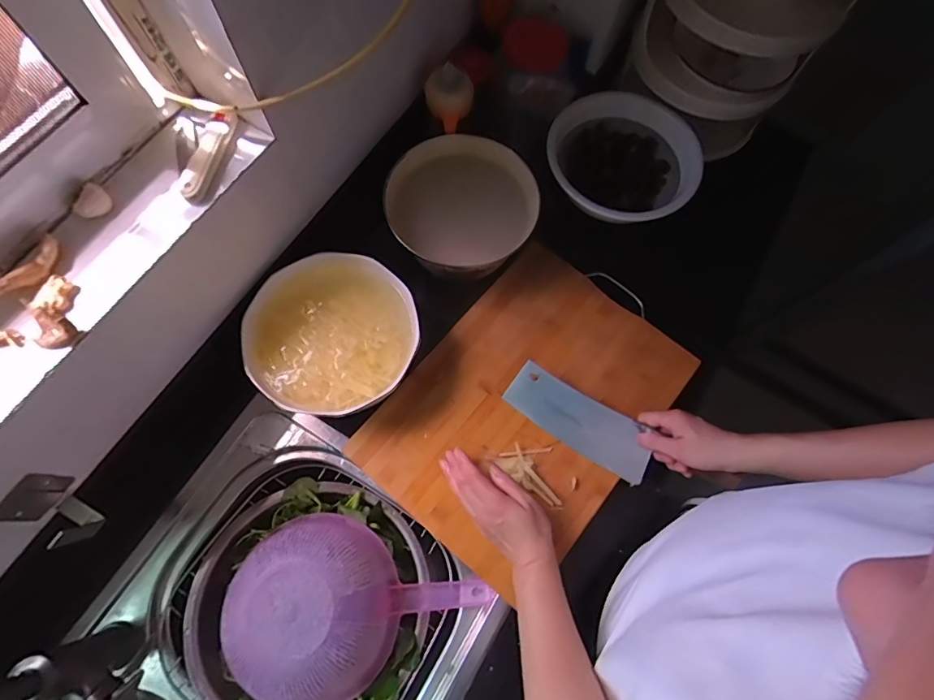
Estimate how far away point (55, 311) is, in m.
0.410
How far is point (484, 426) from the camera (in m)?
0.616
